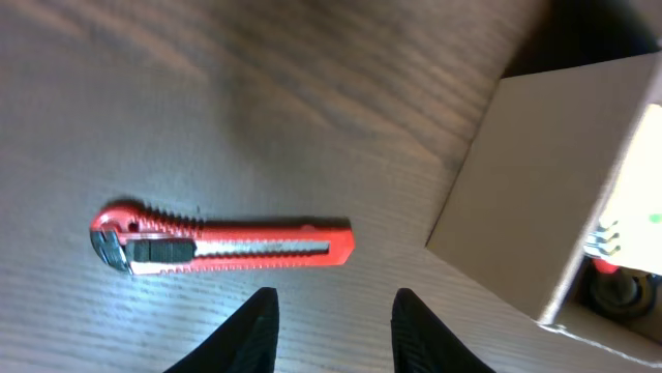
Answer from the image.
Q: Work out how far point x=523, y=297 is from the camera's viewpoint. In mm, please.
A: approximately 163 mm
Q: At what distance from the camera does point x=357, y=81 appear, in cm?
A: approximately 20.8 cm
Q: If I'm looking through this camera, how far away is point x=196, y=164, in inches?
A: approximately 7.5 in
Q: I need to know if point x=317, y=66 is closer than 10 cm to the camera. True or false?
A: false
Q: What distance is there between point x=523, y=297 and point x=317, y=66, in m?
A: approximately 0.167 m
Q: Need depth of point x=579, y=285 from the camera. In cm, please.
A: approximately 28.0 cm
